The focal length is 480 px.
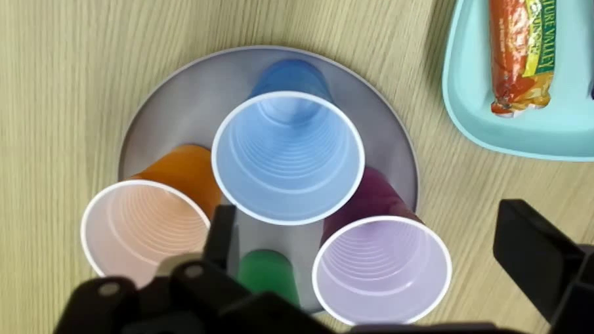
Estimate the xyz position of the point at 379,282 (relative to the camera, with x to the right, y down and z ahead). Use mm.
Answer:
(60, 85, 354)

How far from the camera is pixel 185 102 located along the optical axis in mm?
402

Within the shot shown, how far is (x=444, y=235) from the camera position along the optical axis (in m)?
0.446

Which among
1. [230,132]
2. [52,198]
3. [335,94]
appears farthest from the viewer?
[52,198]

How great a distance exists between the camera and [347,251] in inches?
14.93

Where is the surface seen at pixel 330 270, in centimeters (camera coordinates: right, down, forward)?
(2.4, 7.5, 35.0)

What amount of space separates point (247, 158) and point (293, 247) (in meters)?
0.147

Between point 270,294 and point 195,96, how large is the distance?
32.5cm

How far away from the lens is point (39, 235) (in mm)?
458

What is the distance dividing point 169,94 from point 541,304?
0.332 metres

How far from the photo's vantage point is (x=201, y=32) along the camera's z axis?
1.257 feet

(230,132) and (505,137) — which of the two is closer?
(230,132)

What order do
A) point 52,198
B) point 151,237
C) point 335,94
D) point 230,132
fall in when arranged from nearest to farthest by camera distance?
point 230,132 < point 151,237 < point 335,94 < point 52,198

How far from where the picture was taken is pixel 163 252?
35.2 centimetres

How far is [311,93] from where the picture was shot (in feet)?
0.982

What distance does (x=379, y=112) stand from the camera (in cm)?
40.4

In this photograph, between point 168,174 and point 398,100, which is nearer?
point 168,174

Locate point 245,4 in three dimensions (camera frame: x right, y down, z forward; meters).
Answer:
(-0.040, -0.126, 0.375)

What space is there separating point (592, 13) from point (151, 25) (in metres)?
0.339

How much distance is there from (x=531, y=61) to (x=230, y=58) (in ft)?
0.745

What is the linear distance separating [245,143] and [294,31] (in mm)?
106

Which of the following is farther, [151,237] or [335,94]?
[335,94]

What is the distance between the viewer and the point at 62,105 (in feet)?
1.338
